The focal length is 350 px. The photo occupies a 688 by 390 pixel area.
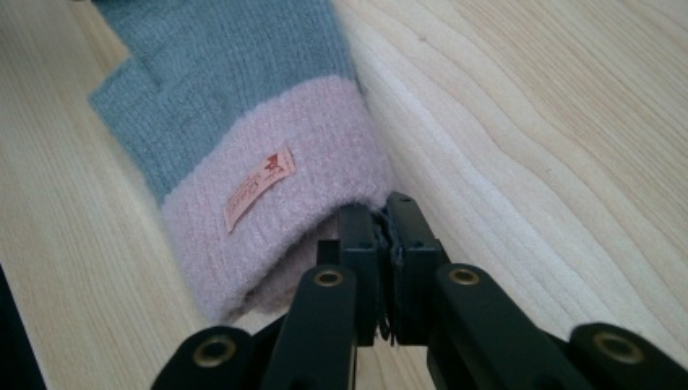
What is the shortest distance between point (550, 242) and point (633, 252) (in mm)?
35

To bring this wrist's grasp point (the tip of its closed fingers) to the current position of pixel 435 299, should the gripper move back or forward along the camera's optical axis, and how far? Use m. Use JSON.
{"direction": "back", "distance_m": 0.042}

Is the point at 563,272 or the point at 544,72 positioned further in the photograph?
the point at 544,72

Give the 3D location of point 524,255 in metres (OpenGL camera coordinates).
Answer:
(0.080, -0.027, -0.155)

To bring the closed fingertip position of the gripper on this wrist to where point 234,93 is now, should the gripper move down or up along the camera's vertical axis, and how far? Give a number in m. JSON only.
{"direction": "up", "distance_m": 0.053}

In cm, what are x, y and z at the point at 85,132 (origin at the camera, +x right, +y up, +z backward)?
(-13.3, 3.2, -18.1)

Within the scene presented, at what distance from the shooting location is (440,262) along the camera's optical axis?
76mm

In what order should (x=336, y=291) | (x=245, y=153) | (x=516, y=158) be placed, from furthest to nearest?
(x=516, y=158)
(x=245, y=153)
(x=336, y=291)

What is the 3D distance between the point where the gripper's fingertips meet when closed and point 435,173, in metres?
0.067

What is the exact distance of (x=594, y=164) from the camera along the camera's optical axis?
164 millimetres

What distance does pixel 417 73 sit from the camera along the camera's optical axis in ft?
0.592

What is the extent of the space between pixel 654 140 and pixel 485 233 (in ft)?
0.309

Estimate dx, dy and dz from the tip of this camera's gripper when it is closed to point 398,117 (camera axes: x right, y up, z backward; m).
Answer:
(0.018, 0.045, -0.062)

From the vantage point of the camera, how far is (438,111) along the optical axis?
175mm

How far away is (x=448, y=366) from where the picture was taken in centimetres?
6.7

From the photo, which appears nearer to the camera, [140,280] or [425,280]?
[425,280]

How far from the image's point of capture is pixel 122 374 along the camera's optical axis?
0.150 meters

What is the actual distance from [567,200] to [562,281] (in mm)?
37

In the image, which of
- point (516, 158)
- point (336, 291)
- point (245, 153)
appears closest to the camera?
point (336, 291)

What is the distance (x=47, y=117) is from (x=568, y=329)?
0.271 m

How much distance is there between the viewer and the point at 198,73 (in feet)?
0.538

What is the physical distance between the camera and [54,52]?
19.4 centimetres

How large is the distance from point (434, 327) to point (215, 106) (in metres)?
0.134

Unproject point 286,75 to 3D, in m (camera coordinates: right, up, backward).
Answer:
(-0.027, 0.056, -0.167)

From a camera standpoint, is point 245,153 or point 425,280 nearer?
point 425,280

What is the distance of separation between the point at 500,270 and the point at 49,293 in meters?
0.204

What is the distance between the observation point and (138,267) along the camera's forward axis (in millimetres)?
162
